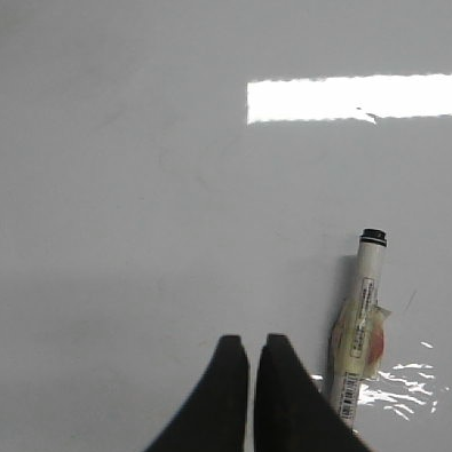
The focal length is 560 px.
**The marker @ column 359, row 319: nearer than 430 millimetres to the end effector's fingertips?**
Yes

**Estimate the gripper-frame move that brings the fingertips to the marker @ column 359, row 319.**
Right 61 millimetres / down 92 millimetres / forward 174 millimetres

